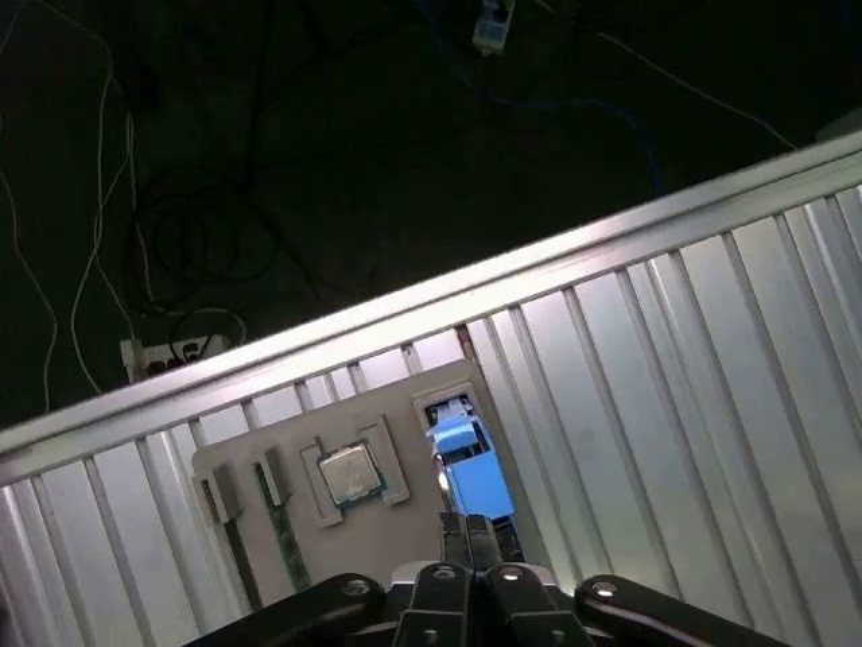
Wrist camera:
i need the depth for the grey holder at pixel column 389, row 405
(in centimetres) 36.6 cm
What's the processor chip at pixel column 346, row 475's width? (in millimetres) 34 mm
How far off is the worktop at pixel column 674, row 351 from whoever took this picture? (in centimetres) 37.4 cm
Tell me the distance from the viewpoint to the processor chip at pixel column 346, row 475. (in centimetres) 35.2 cm
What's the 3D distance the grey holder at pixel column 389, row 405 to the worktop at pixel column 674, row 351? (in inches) 8.0 in
